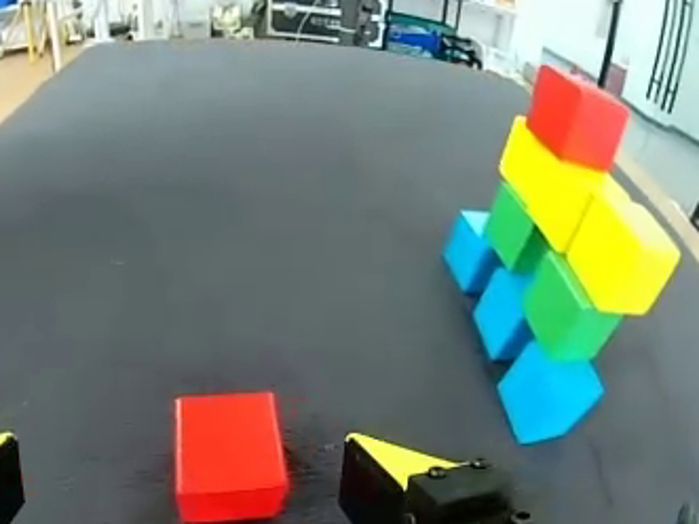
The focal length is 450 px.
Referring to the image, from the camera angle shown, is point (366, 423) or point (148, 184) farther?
point (148, 184)

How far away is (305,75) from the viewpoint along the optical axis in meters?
0.464

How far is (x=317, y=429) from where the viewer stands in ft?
0.493

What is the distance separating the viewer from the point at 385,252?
23.7 centimetres

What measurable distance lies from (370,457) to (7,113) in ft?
9.476

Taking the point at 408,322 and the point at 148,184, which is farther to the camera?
the point at 148,184

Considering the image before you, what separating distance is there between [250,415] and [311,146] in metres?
0.241

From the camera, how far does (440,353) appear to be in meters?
0.190

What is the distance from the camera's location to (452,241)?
0.238m

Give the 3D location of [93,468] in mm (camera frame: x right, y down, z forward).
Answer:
(-79, 68, 117)

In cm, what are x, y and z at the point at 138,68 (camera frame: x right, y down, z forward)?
(-22.0, -22.3, 42.7)

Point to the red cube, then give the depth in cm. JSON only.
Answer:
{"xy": [231, 457], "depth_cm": 10.4}

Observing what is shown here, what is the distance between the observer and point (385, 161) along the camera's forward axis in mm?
322

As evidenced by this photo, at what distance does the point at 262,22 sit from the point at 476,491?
407.7 cm

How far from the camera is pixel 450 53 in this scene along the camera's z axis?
396.0cm

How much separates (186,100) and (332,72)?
192 millimetres

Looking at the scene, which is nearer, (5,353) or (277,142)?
(5,353)

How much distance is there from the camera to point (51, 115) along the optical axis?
314 millimetres
